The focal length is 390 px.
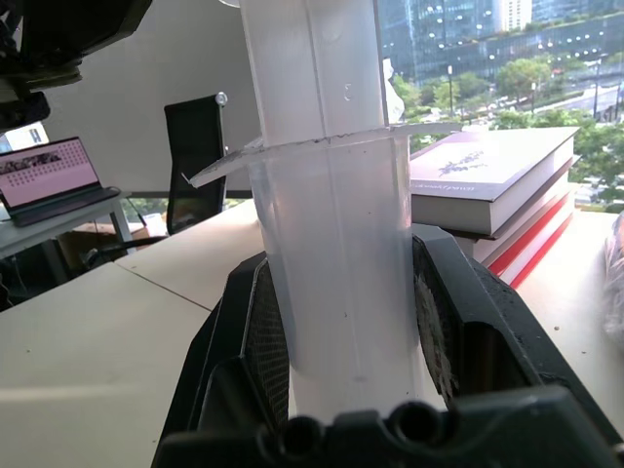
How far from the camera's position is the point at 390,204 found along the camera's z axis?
0.265 ft

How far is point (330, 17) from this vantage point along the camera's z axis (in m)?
0.07

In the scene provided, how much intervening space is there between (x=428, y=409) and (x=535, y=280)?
0.36 meters

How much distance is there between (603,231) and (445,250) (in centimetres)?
44.2

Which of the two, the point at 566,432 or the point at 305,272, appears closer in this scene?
the point at 566,432

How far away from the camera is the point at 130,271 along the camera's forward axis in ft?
1.84

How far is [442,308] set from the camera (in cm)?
6.7

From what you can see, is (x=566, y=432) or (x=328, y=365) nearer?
(x=566, y=432)

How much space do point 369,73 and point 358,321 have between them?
0.171 feet

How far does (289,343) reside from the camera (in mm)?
93

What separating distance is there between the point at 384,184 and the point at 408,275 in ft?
0.07

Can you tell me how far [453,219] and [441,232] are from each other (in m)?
0.25

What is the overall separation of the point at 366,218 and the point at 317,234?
0.034 ft

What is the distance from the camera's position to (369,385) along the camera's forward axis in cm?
9.1

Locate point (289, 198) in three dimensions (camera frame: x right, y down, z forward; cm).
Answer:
(-0.4, -0.7, 8.0)

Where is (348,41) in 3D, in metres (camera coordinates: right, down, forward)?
(0.008, -0.037, 0.074)

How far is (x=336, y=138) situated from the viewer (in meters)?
0.07

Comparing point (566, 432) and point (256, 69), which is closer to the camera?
point (566, 432)

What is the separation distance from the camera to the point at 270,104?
0.08 m

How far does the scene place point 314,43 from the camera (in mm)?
73

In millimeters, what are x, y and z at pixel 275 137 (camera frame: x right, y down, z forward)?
(-7, -20, 80)
